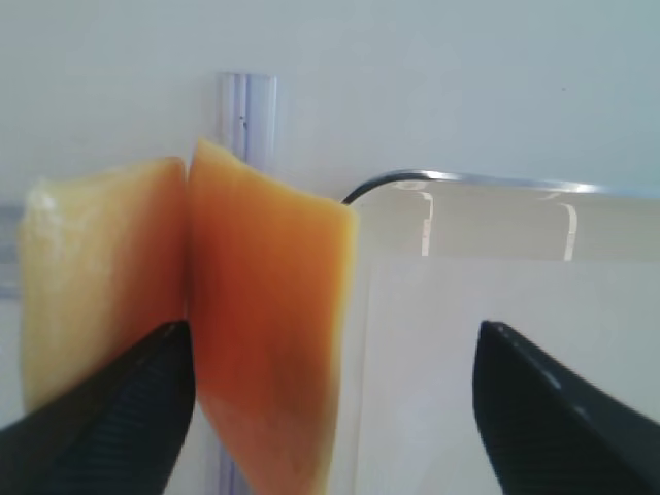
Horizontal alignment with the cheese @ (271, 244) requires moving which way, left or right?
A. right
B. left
B
